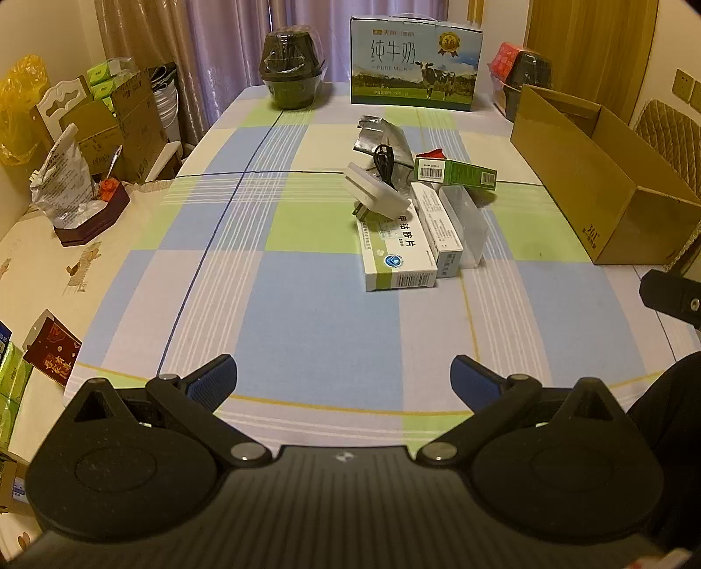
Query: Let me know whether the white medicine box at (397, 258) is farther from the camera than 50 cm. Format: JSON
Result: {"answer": false}
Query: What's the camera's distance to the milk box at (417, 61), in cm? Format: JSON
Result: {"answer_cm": 56.4}
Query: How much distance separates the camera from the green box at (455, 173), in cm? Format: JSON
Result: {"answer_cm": 35.8}
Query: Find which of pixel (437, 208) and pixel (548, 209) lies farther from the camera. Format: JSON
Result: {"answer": "pixel (548, 209)"}
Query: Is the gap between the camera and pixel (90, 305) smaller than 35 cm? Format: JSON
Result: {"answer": false}
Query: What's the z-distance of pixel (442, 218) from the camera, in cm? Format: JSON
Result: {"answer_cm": 34.3}
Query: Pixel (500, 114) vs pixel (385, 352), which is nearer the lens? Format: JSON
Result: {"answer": "pixel (385, 352)"}
